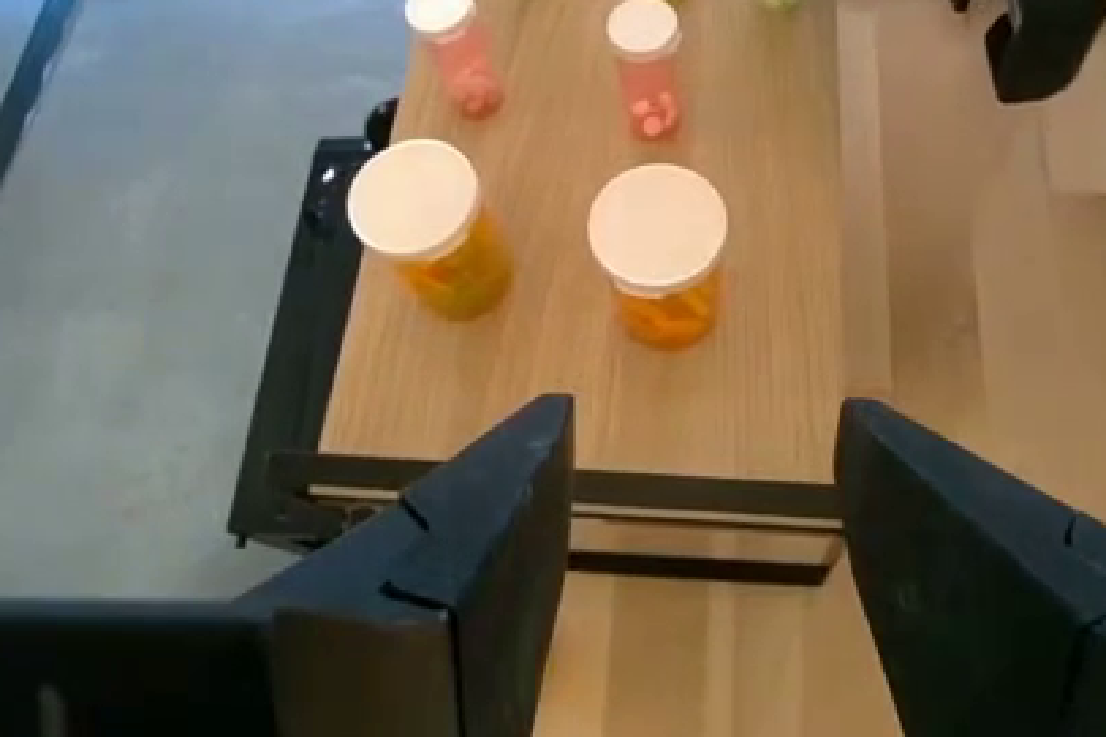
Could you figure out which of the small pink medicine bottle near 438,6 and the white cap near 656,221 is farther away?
small pink medicine bottle
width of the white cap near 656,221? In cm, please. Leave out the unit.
4.7
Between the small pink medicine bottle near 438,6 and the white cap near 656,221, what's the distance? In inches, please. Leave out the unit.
5.5
